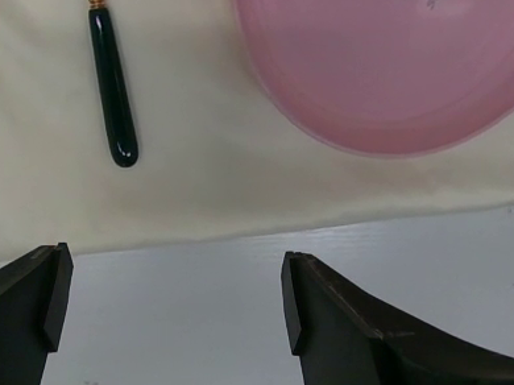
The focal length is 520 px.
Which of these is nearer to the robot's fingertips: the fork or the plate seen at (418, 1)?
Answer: The nearer one: the fork.
